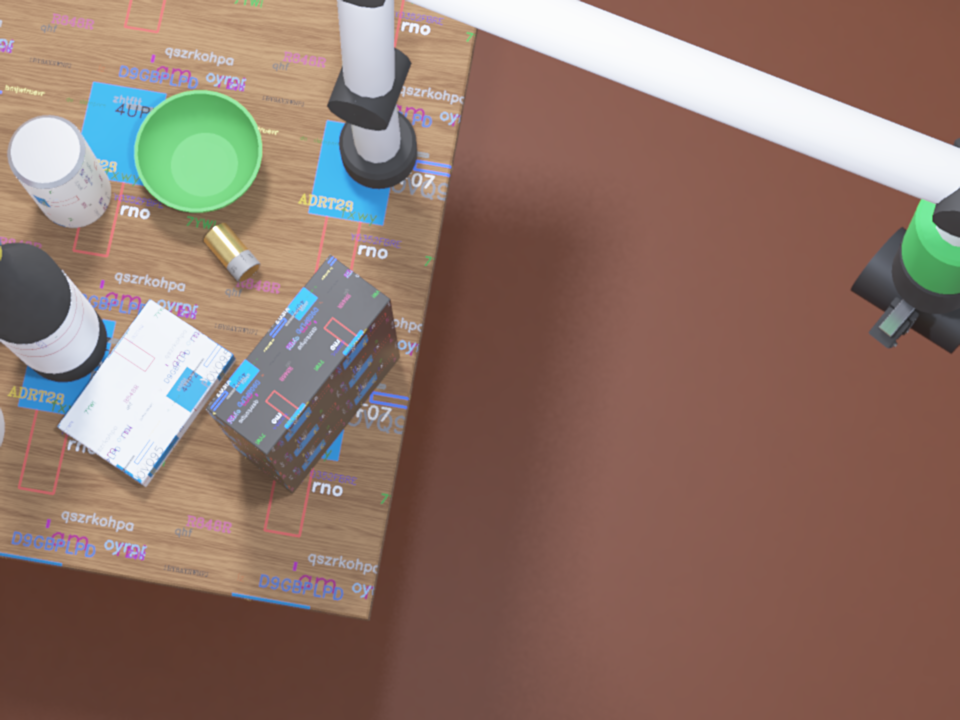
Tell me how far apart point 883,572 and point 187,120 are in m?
1.10

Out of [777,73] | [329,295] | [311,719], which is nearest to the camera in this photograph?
[329,295]

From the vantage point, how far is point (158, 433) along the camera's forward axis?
1561mm

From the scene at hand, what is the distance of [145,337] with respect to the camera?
5.183 feet

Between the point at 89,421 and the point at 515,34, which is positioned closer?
the point at 515,34

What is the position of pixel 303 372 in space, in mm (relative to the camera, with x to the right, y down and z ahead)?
(-137, 10, 1382)

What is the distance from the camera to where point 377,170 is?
5.257 feet

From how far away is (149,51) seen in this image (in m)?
1.66

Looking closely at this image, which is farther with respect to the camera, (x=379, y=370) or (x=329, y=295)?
(x=379, y=370)

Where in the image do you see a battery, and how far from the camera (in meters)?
(232, 252), 1.594 meters

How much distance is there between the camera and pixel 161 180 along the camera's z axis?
162.0cm

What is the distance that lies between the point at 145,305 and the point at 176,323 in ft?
0.11

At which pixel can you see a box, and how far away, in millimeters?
(147,393), 1569 millimeters

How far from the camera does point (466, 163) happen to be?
2.36 m

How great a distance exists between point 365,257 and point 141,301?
0.21 metres

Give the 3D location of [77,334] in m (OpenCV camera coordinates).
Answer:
(-0.339, -0.021, 1.498)

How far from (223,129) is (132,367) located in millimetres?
238

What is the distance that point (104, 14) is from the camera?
1.67 metres

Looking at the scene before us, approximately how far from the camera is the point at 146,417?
1.56 metres
